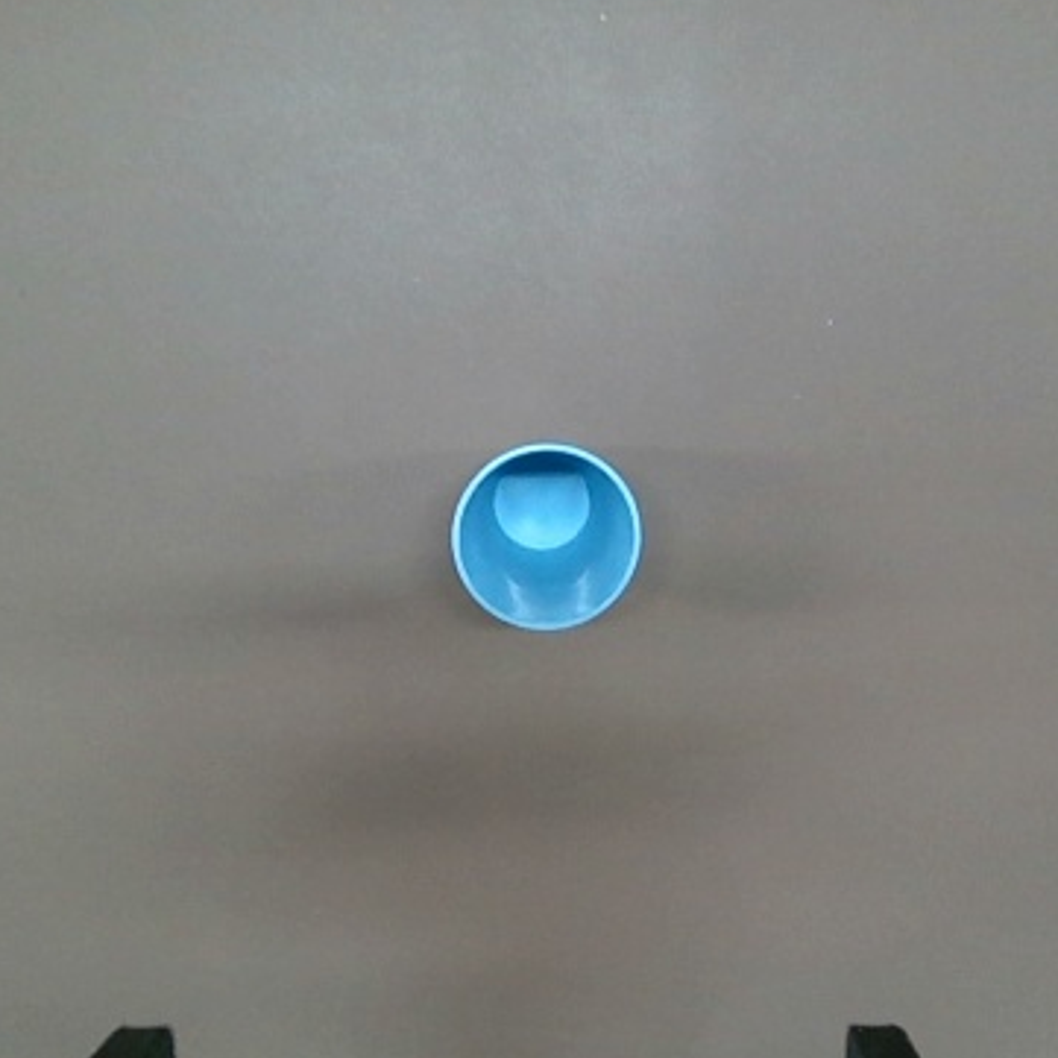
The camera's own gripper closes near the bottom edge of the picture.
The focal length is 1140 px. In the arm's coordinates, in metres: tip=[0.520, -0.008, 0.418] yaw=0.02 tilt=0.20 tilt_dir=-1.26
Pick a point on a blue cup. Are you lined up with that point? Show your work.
Blue cup: at (549, 523)
Where the gripper would land: (515, 516)
Error right in the image ≈ 0.017 m
Error up in the image ≈ -0.004 m
Image right, in the arm's axes = (cos(yaw), sin(yaw)) = (cos(0.02), sin(0.02)) = (1.000, 0.020)
Image up, in the arm's axes = (-sin(yaw), cos(yaw)) = (-0.020, 1.000)
Move = error right · image right + error up · image up = 0.017 · (1.000, 0.020) + (-0.004) · (-0.020, 1.000) = (0.017, -0.004) m
Target = tip + move = (0.520, -0.008) + (0.017, -0.004) = (0.537, -0.012) m
Length of the move = √(0.017² + (-0.004)²) = 0.017 m
Lined up (within 0.02 m)? 0.017 < 0.02, so yes
